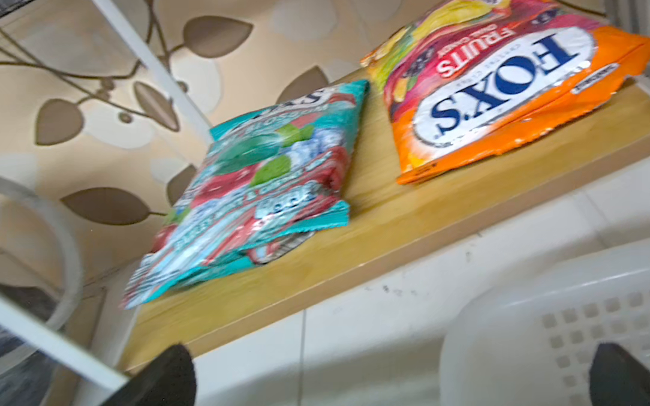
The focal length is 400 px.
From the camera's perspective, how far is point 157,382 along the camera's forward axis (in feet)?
0.29

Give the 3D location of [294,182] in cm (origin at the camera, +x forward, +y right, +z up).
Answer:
(20.9, -1.3, 1.1)

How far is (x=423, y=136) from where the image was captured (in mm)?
194

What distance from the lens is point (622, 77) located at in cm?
14.8

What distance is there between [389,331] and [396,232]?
0.625ft

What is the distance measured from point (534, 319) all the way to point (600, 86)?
0.363 feet

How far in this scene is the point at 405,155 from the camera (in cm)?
19.7

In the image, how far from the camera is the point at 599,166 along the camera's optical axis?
6.07 inches

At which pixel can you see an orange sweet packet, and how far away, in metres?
(508, 74), 0.181 metres

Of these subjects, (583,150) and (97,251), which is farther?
(97,251)

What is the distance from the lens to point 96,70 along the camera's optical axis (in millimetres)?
538

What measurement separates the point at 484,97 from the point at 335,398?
262 millimetres

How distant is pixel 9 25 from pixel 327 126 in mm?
473

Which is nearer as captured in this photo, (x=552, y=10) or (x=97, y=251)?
(x=552, y=10)

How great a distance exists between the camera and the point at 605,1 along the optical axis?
0.43 meters

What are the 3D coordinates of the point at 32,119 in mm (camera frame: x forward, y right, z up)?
(586, -371, 108)

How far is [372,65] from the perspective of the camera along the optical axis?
26.8 centimetres

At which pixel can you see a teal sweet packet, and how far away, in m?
(259, 186), 0.222 m

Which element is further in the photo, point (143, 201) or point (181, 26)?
point (143, 201)
